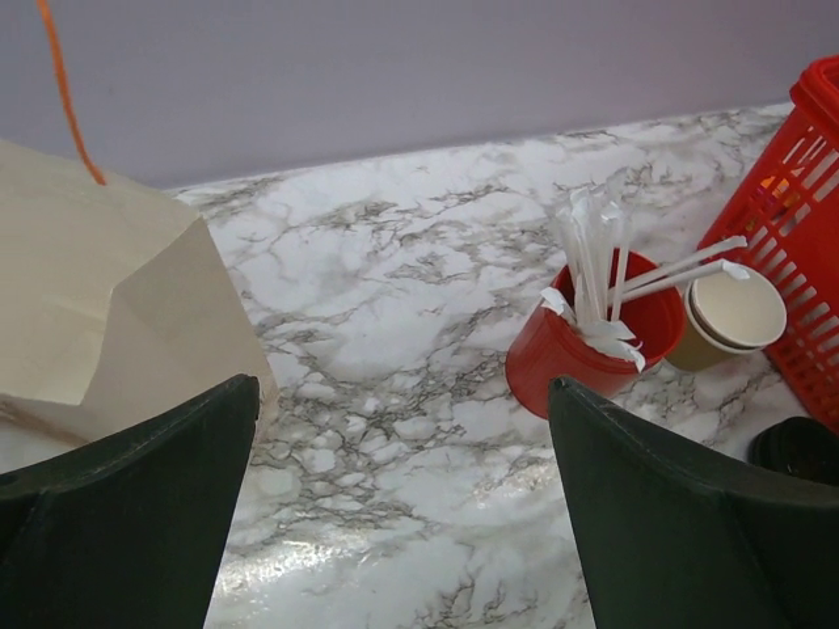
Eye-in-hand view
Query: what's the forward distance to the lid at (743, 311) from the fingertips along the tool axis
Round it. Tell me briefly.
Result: Roughly 23 cm.
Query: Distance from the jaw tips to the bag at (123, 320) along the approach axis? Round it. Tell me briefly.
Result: Around 7 cm to go.
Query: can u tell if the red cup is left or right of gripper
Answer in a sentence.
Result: I'm going with right.
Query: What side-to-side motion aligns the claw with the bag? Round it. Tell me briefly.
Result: 13 cm left.
